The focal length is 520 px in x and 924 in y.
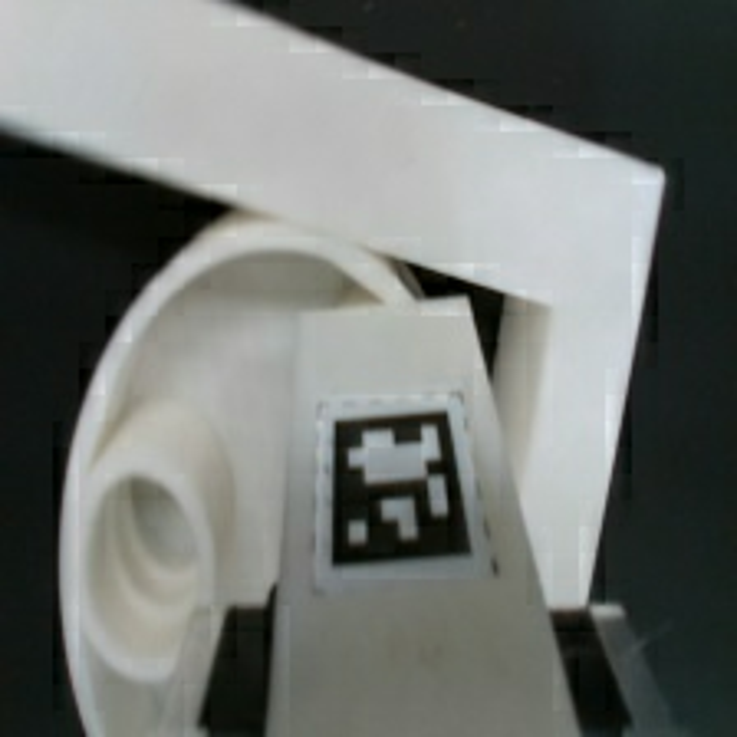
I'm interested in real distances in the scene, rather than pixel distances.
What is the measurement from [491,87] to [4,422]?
138mm

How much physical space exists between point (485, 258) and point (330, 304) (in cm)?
4.0

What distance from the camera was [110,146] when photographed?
103mm

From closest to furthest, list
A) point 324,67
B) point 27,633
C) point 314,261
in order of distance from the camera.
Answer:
point 324,67 → point 314,261 → point 27,633

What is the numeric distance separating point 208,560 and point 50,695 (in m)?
0.072

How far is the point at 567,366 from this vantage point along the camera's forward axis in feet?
0.382

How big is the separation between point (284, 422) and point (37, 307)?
0.066 metres

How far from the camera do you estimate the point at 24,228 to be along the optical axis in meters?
0.131

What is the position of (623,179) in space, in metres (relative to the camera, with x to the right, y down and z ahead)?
(0.053, -0.022, 0.111)

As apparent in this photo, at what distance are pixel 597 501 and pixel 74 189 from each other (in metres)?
0.134

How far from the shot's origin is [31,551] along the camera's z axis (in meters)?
0.147

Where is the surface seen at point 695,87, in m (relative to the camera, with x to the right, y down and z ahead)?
(0.084, -0.040, 0.135)

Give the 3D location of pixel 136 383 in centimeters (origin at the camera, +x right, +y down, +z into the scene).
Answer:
(-5.6, 0.3, 12.3)

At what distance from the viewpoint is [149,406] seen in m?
0.125

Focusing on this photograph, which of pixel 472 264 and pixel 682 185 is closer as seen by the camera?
pixel 472 264

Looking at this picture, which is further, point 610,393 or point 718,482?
point 718,482

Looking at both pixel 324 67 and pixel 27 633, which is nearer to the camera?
pixel 324 67

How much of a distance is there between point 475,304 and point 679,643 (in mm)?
94

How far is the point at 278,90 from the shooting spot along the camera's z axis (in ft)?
0.337

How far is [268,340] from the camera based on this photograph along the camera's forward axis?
0.436 ft

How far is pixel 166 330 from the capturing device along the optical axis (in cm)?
12.7

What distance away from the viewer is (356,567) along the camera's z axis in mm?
72

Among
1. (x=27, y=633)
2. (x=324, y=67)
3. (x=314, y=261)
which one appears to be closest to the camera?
(x=324, y=67)
